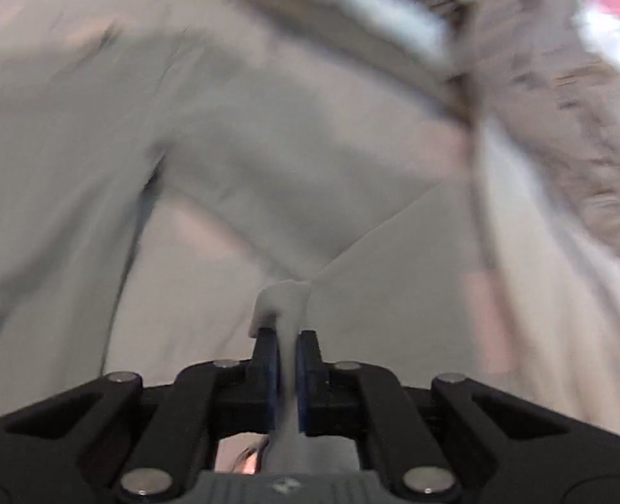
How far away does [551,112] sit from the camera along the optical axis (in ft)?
0.98

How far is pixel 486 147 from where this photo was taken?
316mm

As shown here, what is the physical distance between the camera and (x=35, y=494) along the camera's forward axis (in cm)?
5.0

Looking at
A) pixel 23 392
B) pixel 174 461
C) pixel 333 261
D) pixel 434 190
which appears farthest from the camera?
pixel 434 190

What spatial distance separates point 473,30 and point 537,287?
180mm

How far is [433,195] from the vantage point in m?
0.34

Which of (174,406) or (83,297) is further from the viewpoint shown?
(83,297)

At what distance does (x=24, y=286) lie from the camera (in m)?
0.27

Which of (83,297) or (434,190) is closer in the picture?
(83,297)

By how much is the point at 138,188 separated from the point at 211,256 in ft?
0.26

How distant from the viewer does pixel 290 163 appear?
1.137 feet

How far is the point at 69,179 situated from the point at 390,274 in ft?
0.78

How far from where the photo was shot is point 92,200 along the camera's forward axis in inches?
12.23

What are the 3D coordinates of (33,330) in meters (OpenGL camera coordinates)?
(-0.165, -0.049, -0.252)

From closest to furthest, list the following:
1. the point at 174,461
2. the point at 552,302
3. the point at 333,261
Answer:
1. the point at 174,461
2. the point at 552,302
3. the point at 333,261

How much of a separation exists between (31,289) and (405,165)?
0.28 metres

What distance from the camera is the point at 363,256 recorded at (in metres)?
0.31

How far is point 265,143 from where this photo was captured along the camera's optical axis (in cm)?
35.6

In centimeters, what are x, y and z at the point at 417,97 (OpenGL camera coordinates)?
(9.6, 13.5, -40.5)

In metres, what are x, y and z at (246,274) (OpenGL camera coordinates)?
(-0.038, -0.014, -0.292)

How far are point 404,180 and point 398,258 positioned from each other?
0.07 m

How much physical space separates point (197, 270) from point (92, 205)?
93 millimetres

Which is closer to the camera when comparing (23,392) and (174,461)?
(174,461)
